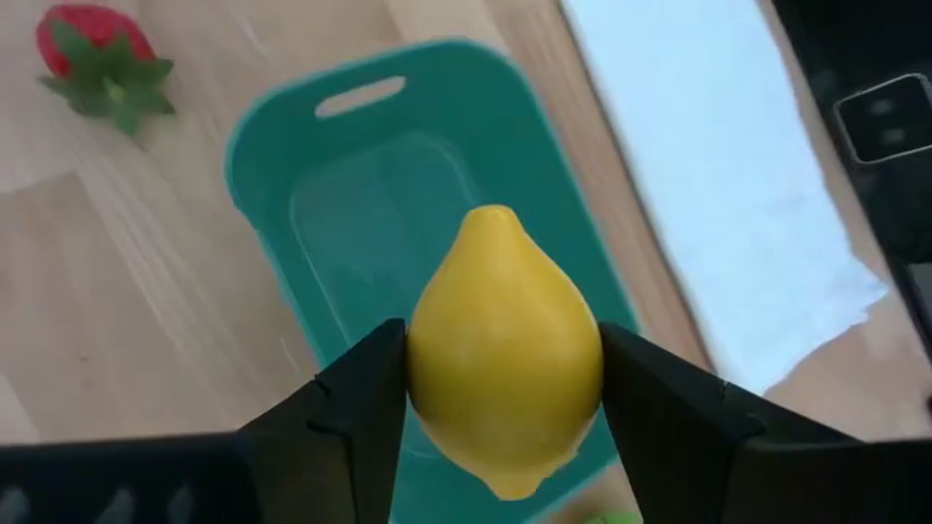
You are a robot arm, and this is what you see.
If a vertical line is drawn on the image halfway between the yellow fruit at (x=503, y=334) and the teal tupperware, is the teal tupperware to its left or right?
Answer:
left
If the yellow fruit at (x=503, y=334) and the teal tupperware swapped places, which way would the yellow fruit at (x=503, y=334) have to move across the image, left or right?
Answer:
left
